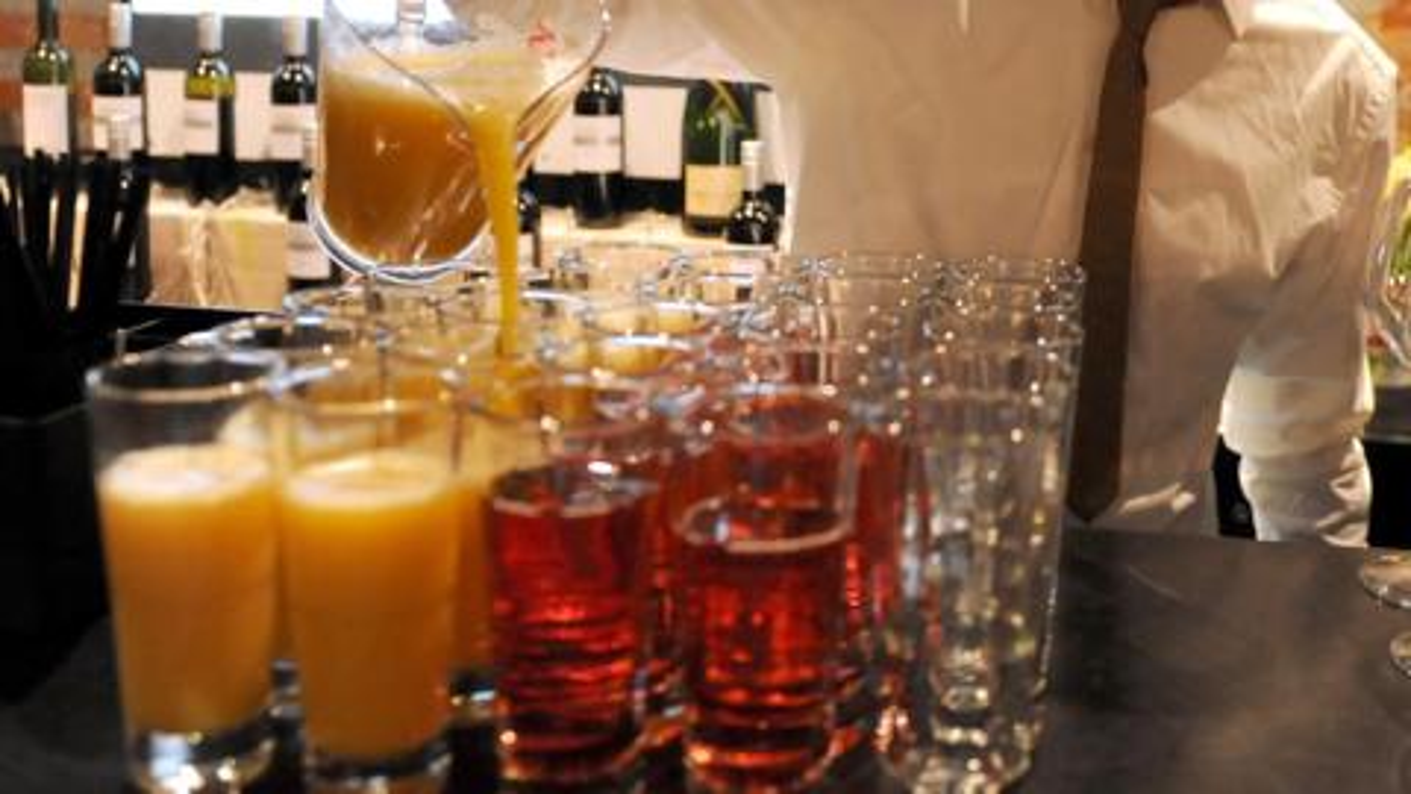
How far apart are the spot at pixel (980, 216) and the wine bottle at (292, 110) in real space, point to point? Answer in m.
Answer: 1.48 meters
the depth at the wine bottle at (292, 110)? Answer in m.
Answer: 3.45 meters
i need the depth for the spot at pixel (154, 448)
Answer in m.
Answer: 1.29 meters
